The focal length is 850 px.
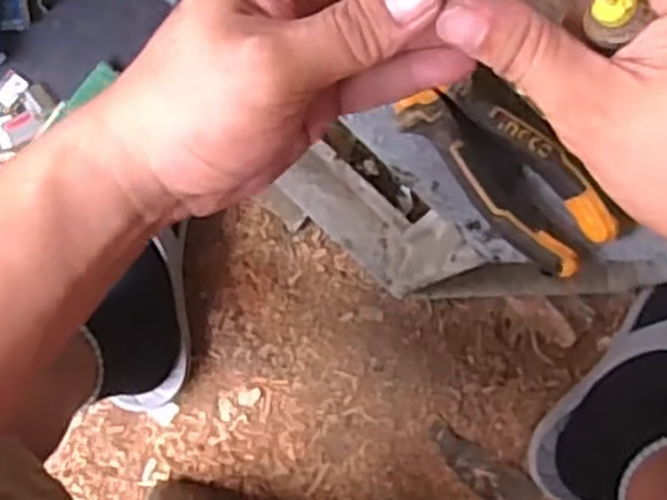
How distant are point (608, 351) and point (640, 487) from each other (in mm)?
198

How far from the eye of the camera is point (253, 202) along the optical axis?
79.3 cm

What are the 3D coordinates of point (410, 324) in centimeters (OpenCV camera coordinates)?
(7.0, 6.6, 79.9)

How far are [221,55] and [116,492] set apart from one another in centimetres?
65.0

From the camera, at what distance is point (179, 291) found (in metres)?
0.771

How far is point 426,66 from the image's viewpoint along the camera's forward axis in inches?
11.14

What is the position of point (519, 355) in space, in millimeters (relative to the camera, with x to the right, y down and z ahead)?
(169, 93, 797)

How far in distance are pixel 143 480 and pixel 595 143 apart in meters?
0.662

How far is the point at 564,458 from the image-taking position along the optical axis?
0.770 m

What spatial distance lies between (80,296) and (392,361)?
0.551 meters

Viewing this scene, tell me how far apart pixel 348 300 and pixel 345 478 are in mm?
163

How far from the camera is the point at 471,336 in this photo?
799 mm

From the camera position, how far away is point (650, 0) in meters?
0.226

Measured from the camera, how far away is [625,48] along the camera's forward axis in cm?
23.5

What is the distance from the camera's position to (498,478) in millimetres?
804

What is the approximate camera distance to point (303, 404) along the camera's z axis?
2.645 ft

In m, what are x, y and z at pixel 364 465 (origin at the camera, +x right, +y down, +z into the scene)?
(0.027, 0.194, 0.803)
